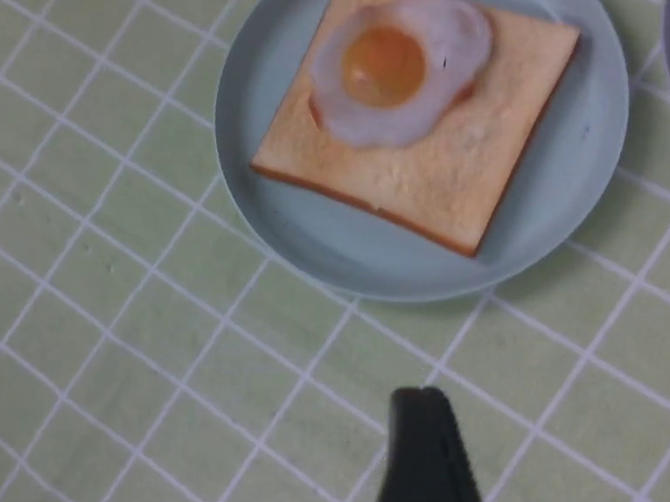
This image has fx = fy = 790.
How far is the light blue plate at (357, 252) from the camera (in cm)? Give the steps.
Physical span: about 18.7 cm
Edge pixels: (215, 114), (627, 114)
Span in pixels = 627 - 215 = 412 px
Distance from the camera = focal length * physical span / span in pixels = 790 * 18.7 / 412 = 35.9 cm
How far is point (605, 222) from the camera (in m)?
0.352
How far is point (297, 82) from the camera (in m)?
0.382
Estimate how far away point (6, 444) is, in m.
0.406
